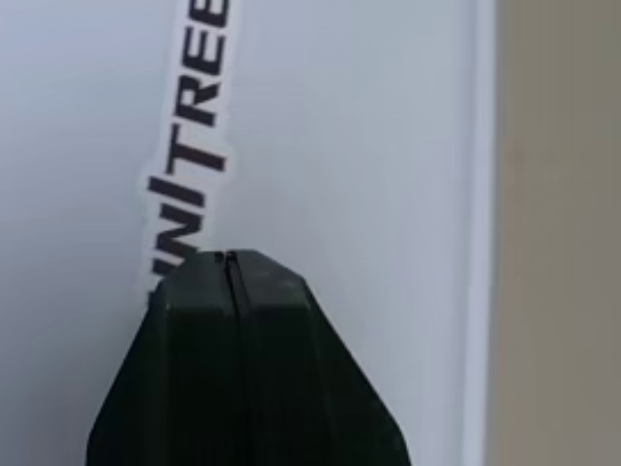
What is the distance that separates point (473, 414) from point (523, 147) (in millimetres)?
50

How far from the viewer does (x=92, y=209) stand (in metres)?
0.136

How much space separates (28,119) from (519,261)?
0.086 meters

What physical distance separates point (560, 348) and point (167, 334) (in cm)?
8.5

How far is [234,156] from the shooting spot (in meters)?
0.144

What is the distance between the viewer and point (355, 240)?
147 mm

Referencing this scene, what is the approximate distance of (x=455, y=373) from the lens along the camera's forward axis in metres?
0.150

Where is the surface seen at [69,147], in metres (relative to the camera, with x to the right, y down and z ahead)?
(-0.038, -0.014, 0.141)

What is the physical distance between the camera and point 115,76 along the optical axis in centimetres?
14.8

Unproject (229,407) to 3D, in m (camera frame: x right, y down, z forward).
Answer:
(-0.007, 0.016, 0.082)

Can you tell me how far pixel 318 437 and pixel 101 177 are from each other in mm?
73

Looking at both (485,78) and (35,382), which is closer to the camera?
(35,382)

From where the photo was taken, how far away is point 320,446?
7.8 centimetres

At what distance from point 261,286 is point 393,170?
59 millimetres

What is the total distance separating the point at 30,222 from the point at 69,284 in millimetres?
12

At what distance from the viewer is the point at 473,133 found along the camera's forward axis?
0.165 m

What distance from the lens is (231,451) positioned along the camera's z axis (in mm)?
77

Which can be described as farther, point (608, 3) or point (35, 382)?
point (608, 3)

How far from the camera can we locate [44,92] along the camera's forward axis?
14.7cm

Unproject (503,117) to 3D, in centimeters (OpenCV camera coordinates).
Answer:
(3.4, -2.1, 17.1)
